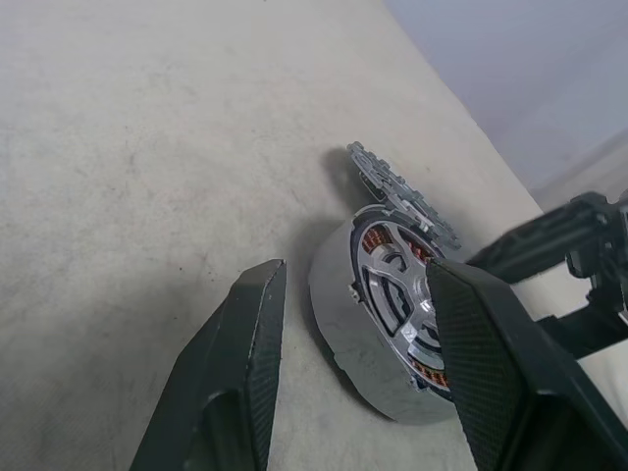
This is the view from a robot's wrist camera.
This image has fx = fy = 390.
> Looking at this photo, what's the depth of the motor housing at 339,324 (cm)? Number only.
14.2
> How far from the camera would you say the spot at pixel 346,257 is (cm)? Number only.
15.0
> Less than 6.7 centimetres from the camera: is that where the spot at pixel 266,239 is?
No.
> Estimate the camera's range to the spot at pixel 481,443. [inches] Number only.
2.8
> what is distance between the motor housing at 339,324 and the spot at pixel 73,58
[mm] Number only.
152
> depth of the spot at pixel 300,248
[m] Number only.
0.176
